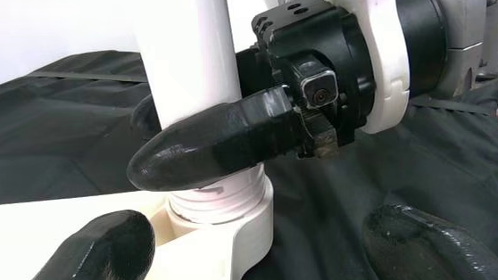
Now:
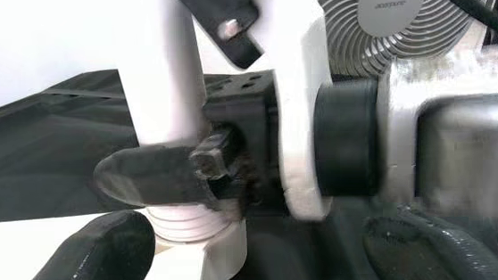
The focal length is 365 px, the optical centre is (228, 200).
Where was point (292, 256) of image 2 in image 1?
[295, 232]
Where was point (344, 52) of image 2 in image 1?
hidden
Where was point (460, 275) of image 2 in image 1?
on the gripper
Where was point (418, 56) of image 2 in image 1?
hidden
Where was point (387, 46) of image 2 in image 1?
hidden
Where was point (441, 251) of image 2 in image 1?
on the gripper
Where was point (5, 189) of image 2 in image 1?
out of view
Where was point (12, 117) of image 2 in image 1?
out of view
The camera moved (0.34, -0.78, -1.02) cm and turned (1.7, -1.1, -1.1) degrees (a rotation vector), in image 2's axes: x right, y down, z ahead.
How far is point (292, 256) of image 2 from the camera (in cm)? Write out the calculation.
In image 1: (295, 232)
Lens distortion: small
Corrected for the turn = (295, 232) rotated by (-1.7, 1.1, 1.1) degrees = (302, 244)
Disparity in y = 244 - 256 = -12 px
Pixels from centre = 244 - 200 = 44 px
Depth = (focal length · move down - pixels from centre · move ahead) / disparity = (365 · (-0.78) - 44 · (-1.02)) / (-12) = (-284.7 - (-44.88)) / (-12) = -239.82 / (-12) = 20.0 cm
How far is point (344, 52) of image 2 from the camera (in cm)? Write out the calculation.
In image 1: hidden, so can't triangulate
Depth ≈ 43.2 cm
